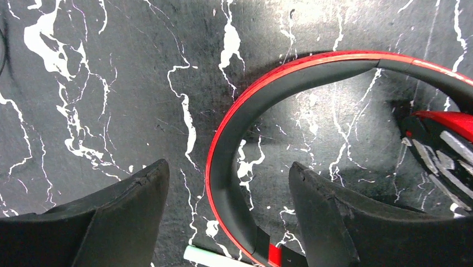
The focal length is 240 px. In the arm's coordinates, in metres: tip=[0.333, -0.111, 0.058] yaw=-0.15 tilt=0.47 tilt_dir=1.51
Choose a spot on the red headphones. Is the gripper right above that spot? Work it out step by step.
Red headphones: pixel (319, 69)
Going straight down, the gripper lands at: (228, 164)
Offset right in the image ≈ 0.047 m
Offset up in the image ≈ 0.058 m
Image right, in the arm's axes = (cos(yaw), sin(yaw)) = (cos(-0.15), sin(-0.15)) = (0.989, -0.149)
Image up, in the arm's axes = (-sin(yaw), cos(yaw)) = (0.149, 0.989)
Move = offset right · image right + offset up · image up = 0.047 · (0.989, -0.149) + 0.058 · (0.149, 0.989) = (0.055, 0.050) m
Target = tip + move = (0.333, -0.111) + (0.055, 0.050) = (0.388, -0.061) m
Distance to move = √(0.055² + 0.050²) = 0.074 m
Lined up (within 0.02 m)? 0.074 ≥ 0.02, so no
